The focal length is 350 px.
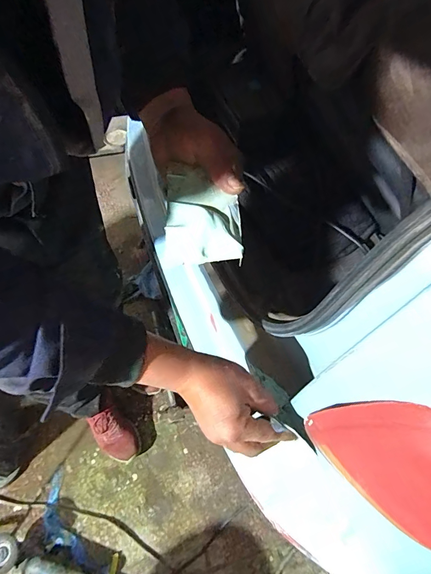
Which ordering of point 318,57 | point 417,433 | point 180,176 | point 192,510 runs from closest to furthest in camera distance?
point 417,433 → point 180,176 → point 318,57 → point 192,510

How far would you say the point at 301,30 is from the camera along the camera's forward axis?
53.1 cm

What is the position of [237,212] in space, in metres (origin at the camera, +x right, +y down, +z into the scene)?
(0.022, -0.074, 0.347)

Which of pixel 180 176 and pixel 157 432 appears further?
pixel 157 432

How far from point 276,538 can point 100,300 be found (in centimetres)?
83.2

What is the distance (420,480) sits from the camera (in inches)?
10.94

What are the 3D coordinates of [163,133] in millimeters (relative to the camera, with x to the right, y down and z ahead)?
(-59, -171, 388)

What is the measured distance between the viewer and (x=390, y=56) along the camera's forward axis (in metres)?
0.377

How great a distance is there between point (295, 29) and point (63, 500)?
48.53 inches

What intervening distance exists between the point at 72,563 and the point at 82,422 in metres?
0.359

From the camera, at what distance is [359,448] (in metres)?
0.327

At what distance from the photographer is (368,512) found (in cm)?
44.3

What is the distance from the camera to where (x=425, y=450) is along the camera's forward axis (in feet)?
0.879

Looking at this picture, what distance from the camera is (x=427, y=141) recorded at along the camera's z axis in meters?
0.393

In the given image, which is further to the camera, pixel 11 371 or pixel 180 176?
pixel 180 176

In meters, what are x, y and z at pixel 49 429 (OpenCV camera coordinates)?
(-0.542, 0.464, 1.132)

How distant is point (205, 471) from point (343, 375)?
79.7 centimetres

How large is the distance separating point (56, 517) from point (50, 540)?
5.5cm

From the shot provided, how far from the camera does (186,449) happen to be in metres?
1.063

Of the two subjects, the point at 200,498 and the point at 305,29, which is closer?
the point at 305,29

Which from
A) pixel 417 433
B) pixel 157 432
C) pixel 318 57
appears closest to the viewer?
pixel 417 433

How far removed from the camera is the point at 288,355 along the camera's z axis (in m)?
0.508

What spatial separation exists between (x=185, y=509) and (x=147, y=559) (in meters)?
0.147
